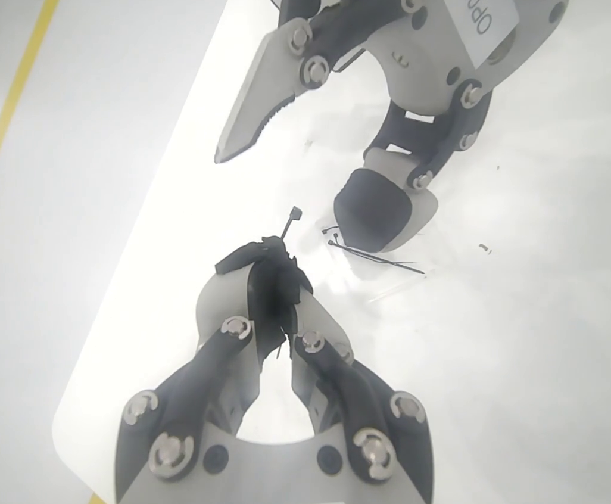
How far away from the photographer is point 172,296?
33.1 centimetres

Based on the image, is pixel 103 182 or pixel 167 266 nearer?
pixel 167 266

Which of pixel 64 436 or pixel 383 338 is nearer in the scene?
pixel 383 338

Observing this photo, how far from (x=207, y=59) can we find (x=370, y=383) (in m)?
0.434

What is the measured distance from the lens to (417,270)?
0.280 meters

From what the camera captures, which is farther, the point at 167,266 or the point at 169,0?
the point at 169,0

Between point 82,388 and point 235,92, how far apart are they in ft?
1.526

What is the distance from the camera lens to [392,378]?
271 mm

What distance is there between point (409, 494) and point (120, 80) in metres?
1.744

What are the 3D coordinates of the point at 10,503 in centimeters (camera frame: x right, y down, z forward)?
(-144.6, 123.1, 105.4)

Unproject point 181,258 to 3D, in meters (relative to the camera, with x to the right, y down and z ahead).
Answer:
(-0.167, 0.010, 0.336)

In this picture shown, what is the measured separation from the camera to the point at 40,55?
1.367 m

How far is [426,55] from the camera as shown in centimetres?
10.5

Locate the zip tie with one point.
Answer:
(296, 213)

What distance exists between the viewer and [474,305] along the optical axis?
0.882 feet

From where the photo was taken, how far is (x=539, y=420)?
0.248m

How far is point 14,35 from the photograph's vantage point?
1407 millimetres

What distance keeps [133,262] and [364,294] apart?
1.029 feet
